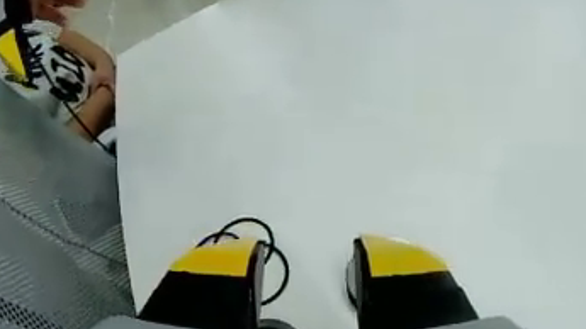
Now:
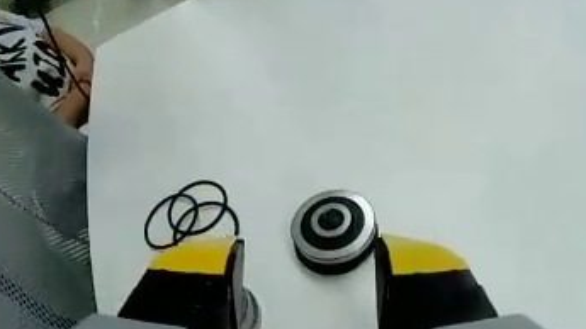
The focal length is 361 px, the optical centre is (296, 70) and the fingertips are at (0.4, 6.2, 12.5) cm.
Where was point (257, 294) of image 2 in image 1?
out of view
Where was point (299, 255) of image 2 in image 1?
[348, 291]
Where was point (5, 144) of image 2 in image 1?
[31, 170]
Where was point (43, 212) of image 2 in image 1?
[75, 237]
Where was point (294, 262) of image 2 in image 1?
[343, 296]
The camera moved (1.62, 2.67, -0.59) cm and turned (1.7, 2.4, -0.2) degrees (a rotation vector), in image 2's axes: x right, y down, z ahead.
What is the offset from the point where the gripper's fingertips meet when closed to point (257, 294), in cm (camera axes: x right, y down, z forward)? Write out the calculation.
Match in image 1: out of view, so can't triangulate
Depth by eye ≈ 15.4 cm
Right of the camera ≈ -1.9 cm
Down from the camera ≈ 11.1 cm
From the fingertips = (right, down, depth) - fingertips = (-1.9, 11.1, 15.4) - (0.4, 6.2, 12.5) = (-2.3, 4.9, 2.9) cm
Between the fingers? no
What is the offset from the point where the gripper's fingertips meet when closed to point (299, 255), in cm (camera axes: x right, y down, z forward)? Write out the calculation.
Match in image 1: (348, 291)
Lens distortion: too large to triangulate
Depth by eye ≈ 16.5 cm
Right of the camera ≈ 0.2 cm
Down from the camera ≈ 9.3 cm
From the fingertips = (right, down, depth) - fingertips = (0.2, 9.3, 16.5) - (0.4, 6.2, 12.5) = (-0.2, 3.1, 4.0) cm
Between the fingers? no
